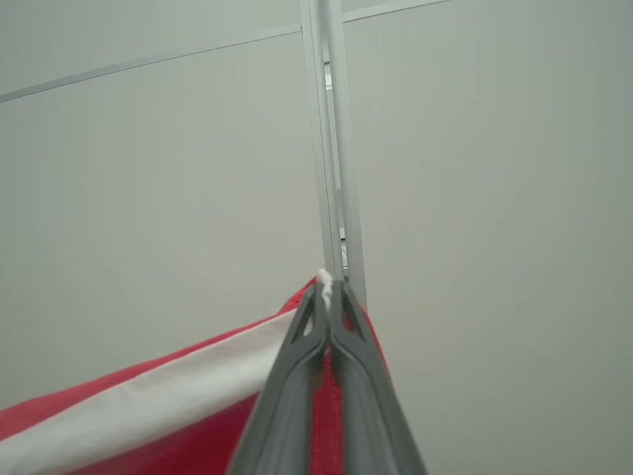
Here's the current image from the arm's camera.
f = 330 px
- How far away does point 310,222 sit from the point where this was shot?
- ~691 millimeters.
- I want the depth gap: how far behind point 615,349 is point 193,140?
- ~222 millimeters.
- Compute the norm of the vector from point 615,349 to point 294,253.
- ~616 millimeters.
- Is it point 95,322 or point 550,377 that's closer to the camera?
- Point 550,377.
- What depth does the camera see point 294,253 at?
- ~698 millimeters.
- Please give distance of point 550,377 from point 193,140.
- ~859 millimeters.
